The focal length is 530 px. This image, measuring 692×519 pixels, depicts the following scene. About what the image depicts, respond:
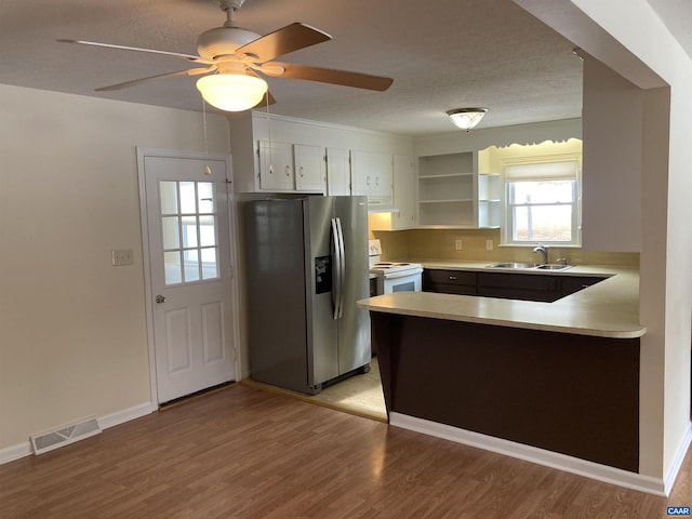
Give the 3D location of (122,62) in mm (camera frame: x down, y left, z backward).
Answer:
(-1021, 1155, -2746)

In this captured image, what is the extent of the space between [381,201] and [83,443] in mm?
3472

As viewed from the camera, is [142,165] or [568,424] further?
[142,165]

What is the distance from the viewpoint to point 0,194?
323 cm

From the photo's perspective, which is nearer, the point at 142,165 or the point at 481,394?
the point at 481,394

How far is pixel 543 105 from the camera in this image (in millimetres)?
4211

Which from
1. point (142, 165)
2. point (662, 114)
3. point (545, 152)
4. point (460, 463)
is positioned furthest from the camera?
point (545, 152)

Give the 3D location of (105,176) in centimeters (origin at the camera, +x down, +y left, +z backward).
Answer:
(-58, 169, -373)

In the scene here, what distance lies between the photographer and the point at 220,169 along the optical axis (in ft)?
14.6

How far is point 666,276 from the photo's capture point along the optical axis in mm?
2574

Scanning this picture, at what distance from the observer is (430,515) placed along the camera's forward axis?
256cm

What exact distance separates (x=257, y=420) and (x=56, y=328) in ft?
4.91

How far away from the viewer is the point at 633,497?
2.63 m

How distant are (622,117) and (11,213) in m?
3.55

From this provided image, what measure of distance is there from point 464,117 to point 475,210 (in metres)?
1.67

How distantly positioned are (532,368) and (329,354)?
1853 mm

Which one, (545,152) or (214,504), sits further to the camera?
(545,152)

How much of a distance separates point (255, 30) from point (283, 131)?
2.10 meters

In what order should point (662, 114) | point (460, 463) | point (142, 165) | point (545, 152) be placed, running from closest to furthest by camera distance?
point (662, 114), point (460, 463), point (142, 165), point (545, 152)

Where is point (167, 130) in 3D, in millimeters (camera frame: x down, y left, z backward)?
(-994, 1376, -4082)

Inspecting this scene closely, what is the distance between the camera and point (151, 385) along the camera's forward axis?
4074 mm

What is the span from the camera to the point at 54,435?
3488mm

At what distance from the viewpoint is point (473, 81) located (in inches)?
131
